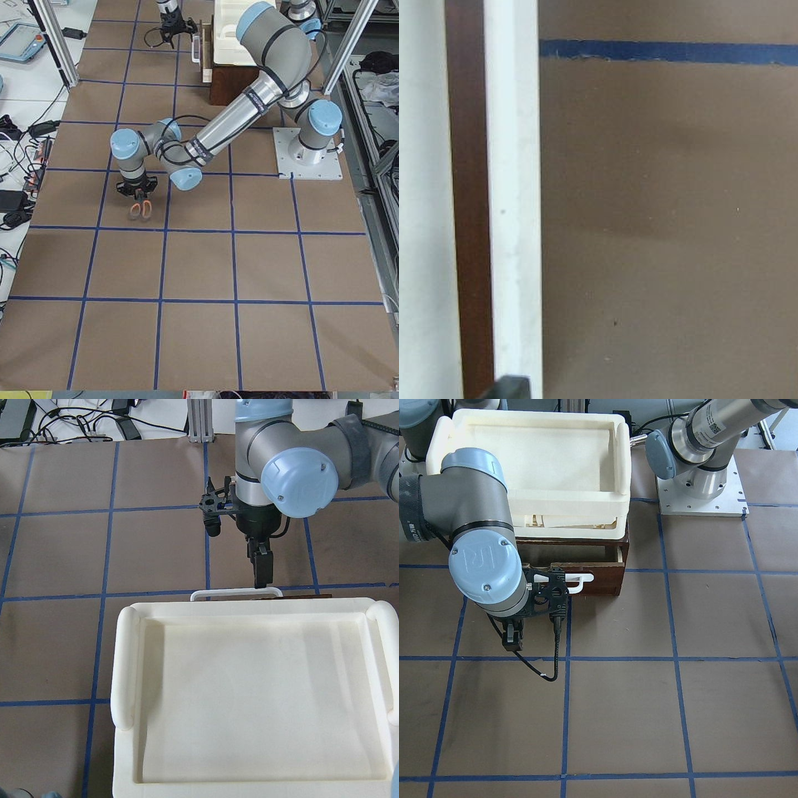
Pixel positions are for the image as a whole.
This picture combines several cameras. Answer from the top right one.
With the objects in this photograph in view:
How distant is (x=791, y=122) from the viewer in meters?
0.246

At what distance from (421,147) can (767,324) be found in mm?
200

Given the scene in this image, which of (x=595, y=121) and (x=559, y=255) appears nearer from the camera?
(x=595, y=121)

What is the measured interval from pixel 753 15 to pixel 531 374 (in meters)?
0.186

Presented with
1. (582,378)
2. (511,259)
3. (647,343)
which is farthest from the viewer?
(582,378)

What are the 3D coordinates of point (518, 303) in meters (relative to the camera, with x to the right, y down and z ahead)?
(-0.023, 0.030, 0.157)

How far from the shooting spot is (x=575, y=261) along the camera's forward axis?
307mm

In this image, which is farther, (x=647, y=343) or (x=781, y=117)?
(x=647, y=343)

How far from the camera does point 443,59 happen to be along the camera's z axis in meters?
0.151

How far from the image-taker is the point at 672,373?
297 mm

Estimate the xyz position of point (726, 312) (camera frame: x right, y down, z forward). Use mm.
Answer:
(68, 60, 278)

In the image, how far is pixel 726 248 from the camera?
271 millimetres

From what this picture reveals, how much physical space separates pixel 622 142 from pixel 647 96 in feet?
0.093

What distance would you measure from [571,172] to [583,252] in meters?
0.045

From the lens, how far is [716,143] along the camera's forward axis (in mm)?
263

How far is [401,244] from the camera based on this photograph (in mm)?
141

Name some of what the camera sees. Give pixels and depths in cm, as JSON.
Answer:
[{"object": "handle bar", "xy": [509, 126], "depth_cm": 14.7}]

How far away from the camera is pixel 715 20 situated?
0.824 ft
